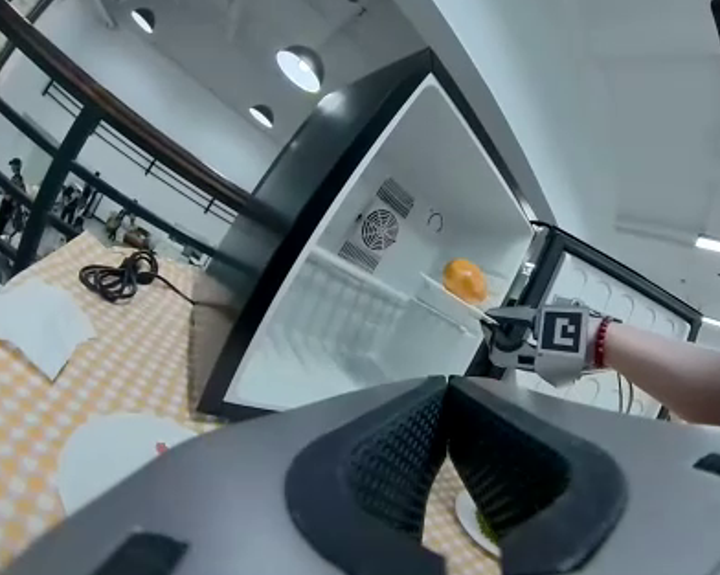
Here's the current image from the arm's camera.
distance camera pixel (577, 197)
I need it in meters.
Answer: 2.069 meters
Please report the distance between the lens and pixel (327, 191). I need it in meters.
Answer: 0.259 meters
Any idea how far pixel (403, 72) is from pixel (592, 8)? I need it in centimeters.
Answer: 267.4 centimeters
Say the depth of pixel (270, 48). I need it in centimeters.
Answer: 282.5 centimeters
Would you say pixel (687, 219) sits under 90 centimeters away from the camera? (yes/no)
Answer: no
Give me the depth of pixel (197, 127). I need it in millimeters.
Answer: 3577 millimeters
